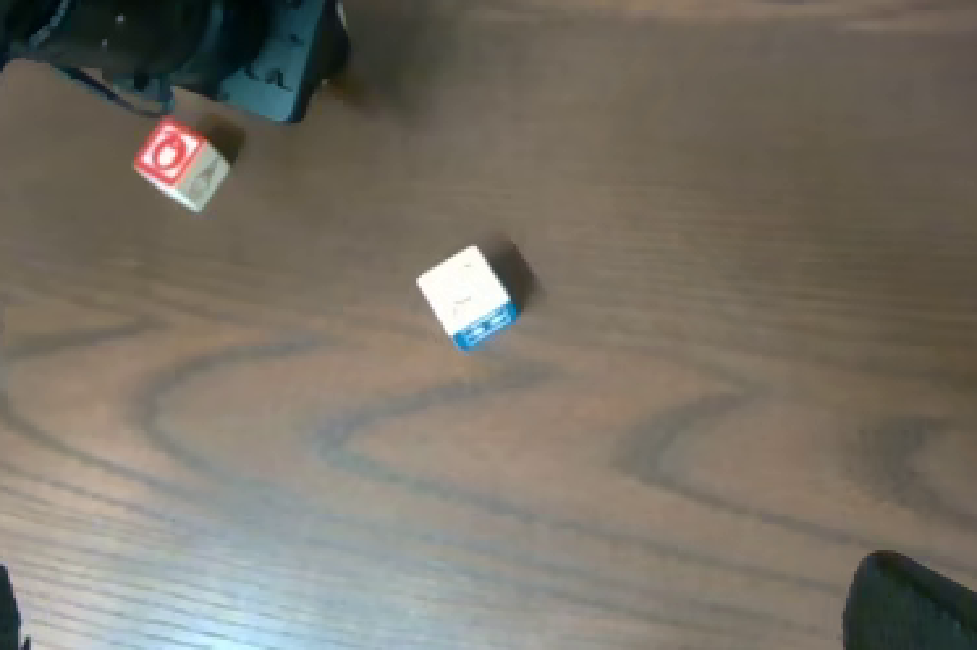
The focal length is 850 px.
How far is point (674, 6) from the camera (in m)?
0.42
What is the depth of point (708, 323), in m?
0.37
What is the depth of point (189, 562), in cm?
38.8
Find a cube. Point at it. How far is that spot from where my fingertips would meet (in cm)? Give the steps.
Where the fingertips would meet: at (417, 622), depth ≈ 9.5 cm
Cube: at (179, 161), depth ≈ 41.6 cm
Forward = object depth - fingertip depth = 41.6 - 9.5 = 32.1 cm
Right of the fingertips ≈ -11.7 cm
Down from the fingertips ≈ -10.8 cm
Distance = √(forward² + right² + down²) = √(32.1² + (-11.7)² + (-10.8)²) = 35.8 cm
